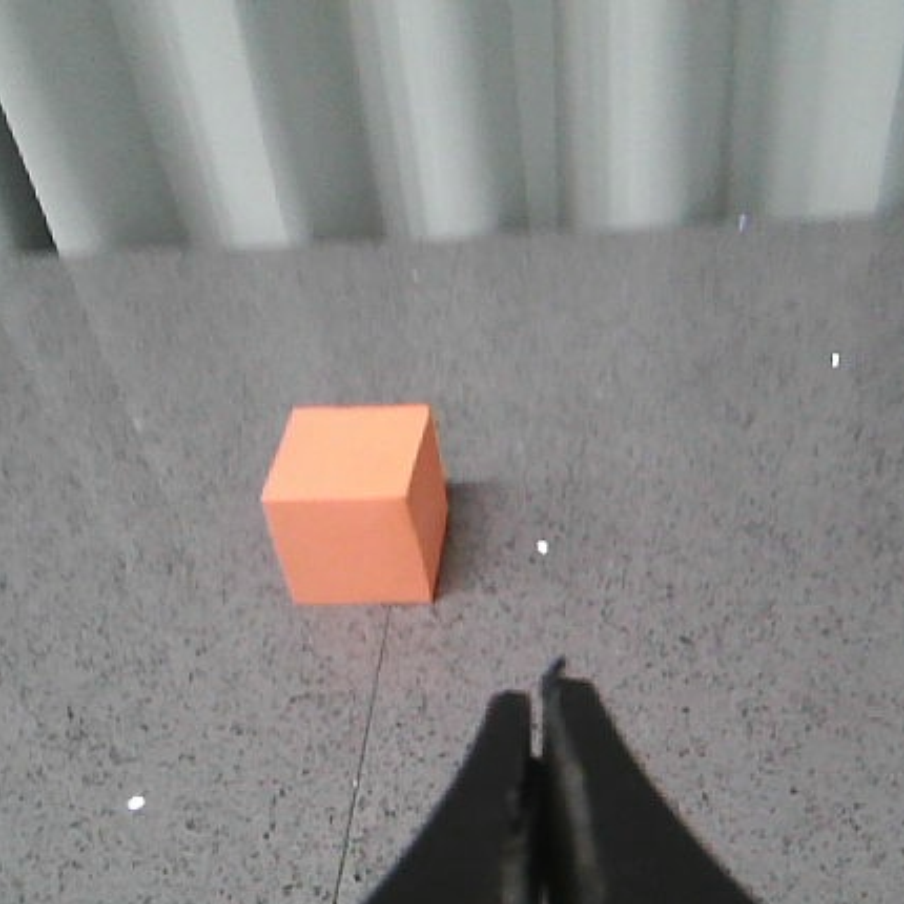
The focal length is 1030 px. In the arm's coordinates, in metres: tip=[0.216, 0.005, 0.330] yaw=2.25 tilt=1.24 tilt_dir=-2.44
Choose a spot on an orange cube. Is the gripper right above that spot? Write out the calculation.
Orange cube: at (358, 505)
Spot straight below the gripper: below the image
Gap right in the image ≈ -0.081 m
Gap up in the image ≈ 0.236 m
Image right, in the arm's axes = (cos(yaw), sin(yaw)) = (cos(2.25), sin(2.25)) = (-0.628, 0.778)
Image up, in the arm's axes = (-sin(yaw), cos(yaw)) = (-0.778, -0.628)
Move = gap right × image right + gap up × image up = -0.081 × (-0.628, 0.778) + 0.236 × (-0.778, -0.628) = (-0.133, -0.211) m
New position = tip + move = (0.216, 0.005) + (-0.133, -0.211) = (0.083, -0.206) m
Distance to move = √((-0.133)² + (-0.211)²) = 0.249 m
Lined up (within 0.02 m)? 0.249 ≥ 0.02, so no
